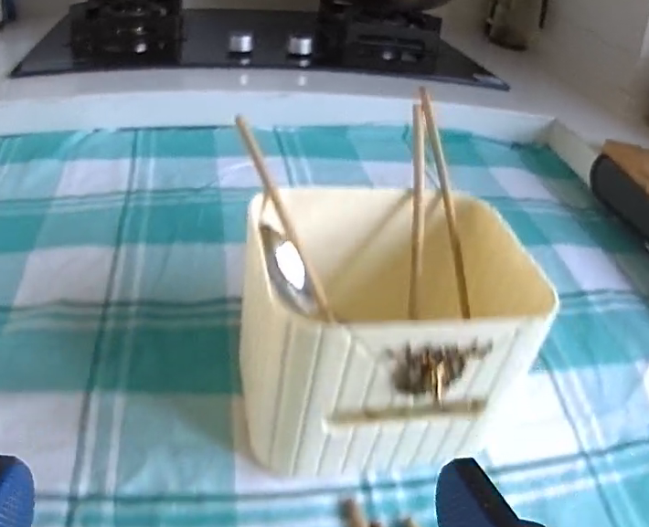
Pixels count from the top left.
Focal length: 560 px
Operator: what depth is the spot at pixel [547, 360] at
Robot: 0.433 m
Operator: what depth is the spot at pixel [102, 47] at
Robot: 0.783 m
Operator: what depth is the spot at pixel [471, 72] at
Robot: 0.874 m
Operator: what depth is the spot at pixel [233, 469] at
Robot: 0.319 m
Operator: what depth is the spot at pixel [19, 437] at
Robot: 0.305 m
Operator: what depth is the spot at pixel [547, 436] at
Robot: 0.373 m
